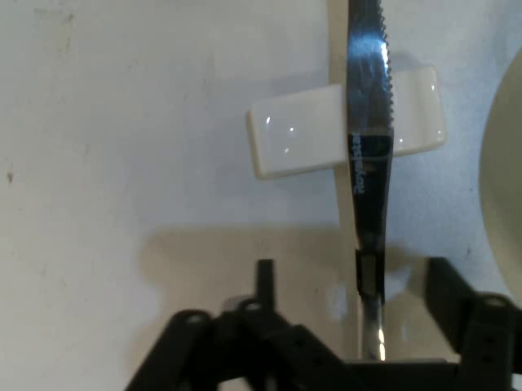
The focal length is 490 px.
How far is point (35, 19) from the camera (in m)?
0.230
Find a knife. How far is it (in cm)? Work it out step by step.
Pixel: (368, 147)
Edge pixels: (351, 180), (389, 179)
Size in pixels = √((389 - 351)² + (180 - 179)²) = 38 px
Actual size ≈ 1.5 cm
Distance = focal length × actual size / size in pixels = 490 × 1.5 / 38 = 19.3 cm
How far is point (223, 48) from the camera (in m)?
0.218
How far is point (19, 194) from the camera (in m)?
0.231
